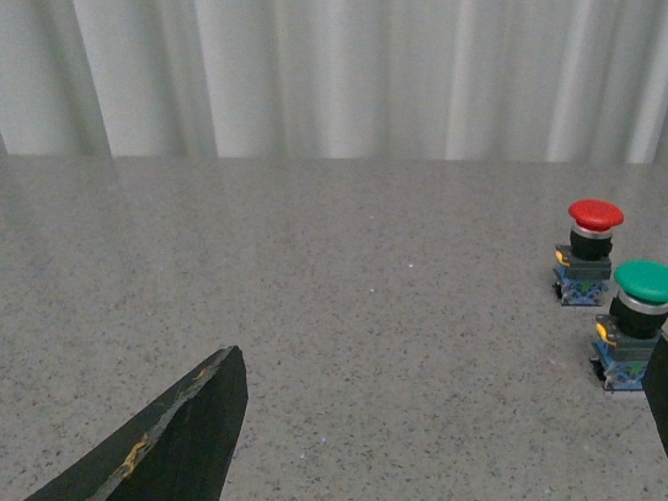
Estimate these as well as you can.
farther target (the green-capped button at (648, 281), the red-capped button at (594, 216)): the red-capped button
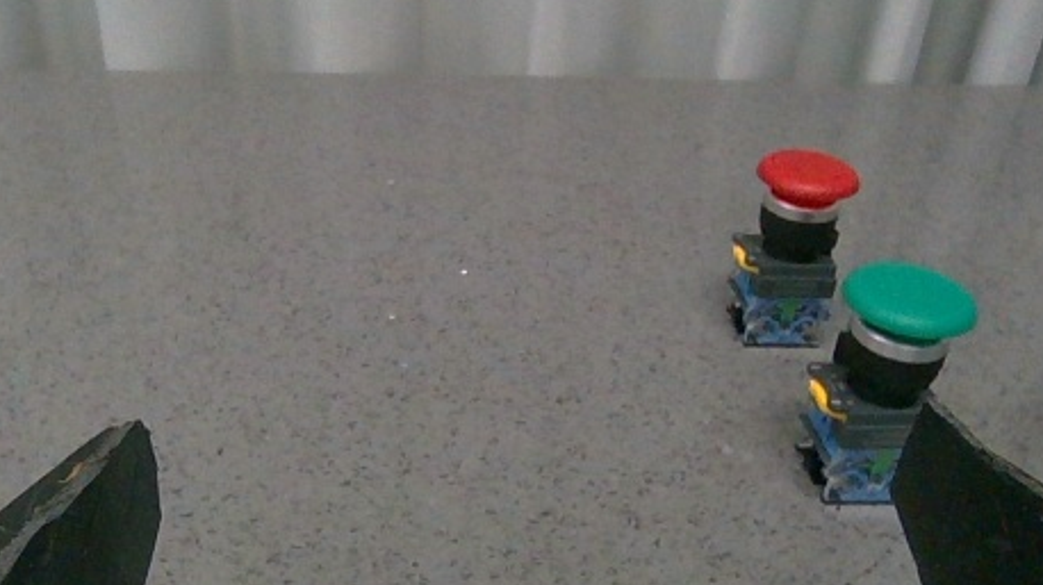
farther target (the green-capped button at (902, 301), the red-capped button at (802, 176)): the red-capped button
